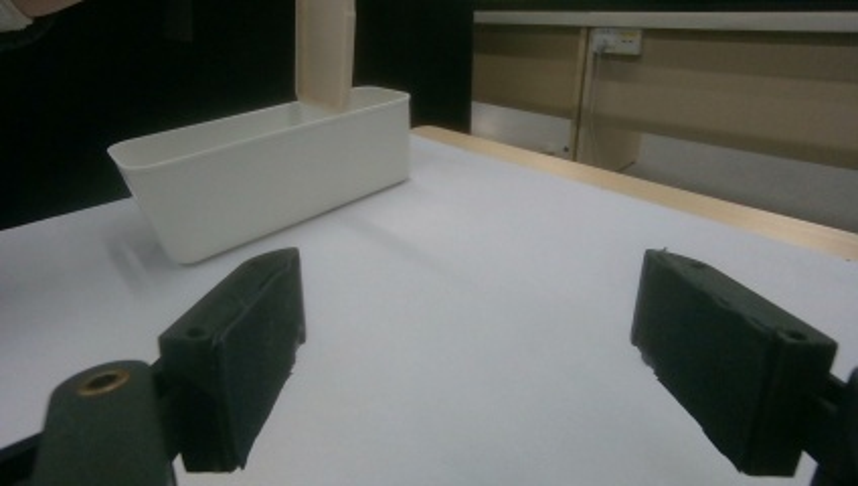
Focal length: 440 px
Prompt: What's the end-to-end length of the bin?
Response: 25.7 centimetres

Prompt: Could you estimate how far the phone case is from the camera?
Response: 41.7 centimetres

